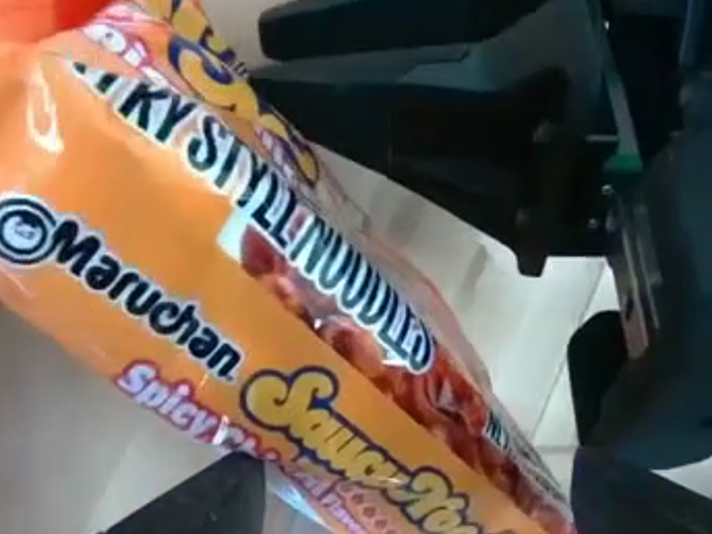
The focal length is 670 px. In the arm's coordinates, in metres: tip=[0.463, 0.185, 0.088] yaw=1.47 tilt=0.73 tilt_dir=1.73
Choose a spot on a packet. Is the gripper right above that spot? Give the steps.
Packet: at (311, 373)
Spot straight below the gripper: (405, 469)
Offset right in the image ≈ -0.016 m
Offset up in the image ≈ 0.017 m
Image right, in the arm's axes = (cos(yaw), sin(yaw)) = (cos(1.47), sin(1.47)) = (0.101, 0.995)
Image up, in the arm's axes = (-sin(yaw), cos(yaw)) = (-0.995, 0.101)
Move = offset right · image right + offset up · image up = -0.016 · (0.101, 0.995) + 0.017 · (-0.995, 0.101) = (-0.019, -0.014) m
New position = tip + move = (0.463, 0.185) + (-0.019, -0.014) = (0.444, 0.171) m
Distance to move = √((-0.019)² + (-0.014)²) = 0.024 m
Lined up (within 0.02 m)? 0.024 ≥ 0.02, so no
